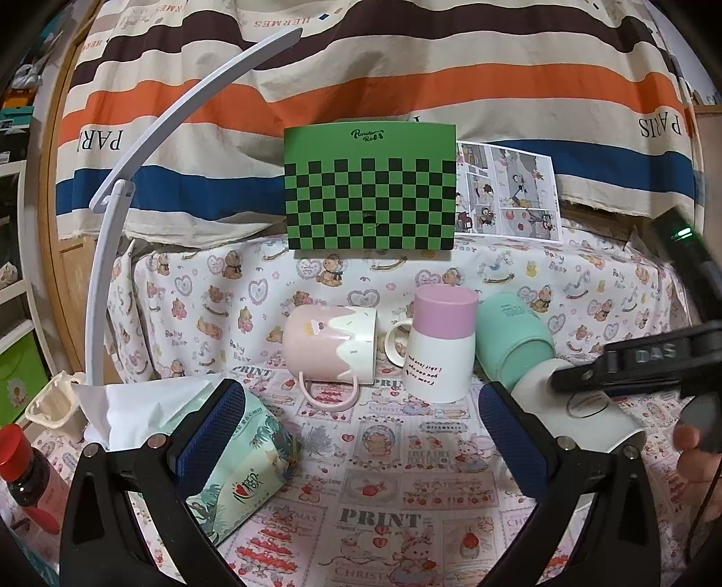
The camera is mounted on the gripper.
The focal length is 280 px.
the surface at (561, 295)–the surface at (581, 390) distance (centimeters): 21.8
the green checkered box seen at (369, 185) observed depth (centimeters): 25.5
proximity winner the comic sheet seen at (510, 193) vs the surface at (156, 180): surface at (156, 180)
the pink-and-white cup seen at (441, 345) or the surface at (588, 377) farther away: pink-and-white cup seen at (441, 345)
mint cup (x, y): (512, 340)
